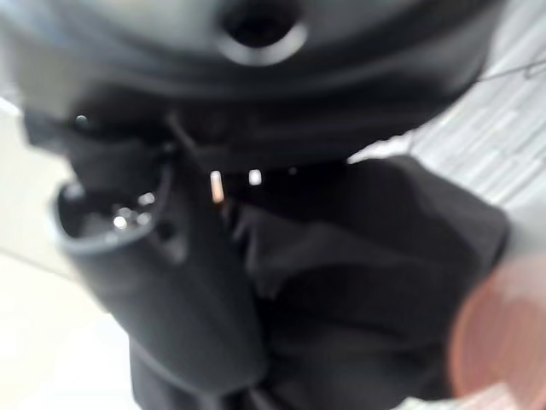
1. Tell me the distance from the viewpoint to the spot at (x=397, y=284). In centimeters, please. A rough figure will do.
10 cm or so.
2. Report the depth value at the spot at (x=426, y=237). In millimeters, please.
Roughly 100 mm.
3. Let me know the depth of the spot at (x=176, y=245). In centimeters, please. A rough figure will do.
7 cm from the camera.
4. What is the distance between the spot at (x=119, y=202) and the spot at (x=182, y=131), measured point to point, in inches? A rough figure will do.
Just about 1 in.
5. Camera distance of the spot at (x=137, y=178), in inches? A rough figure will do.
Estimated at 3 in.
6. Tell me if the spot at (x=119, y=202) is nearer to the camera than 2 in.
no
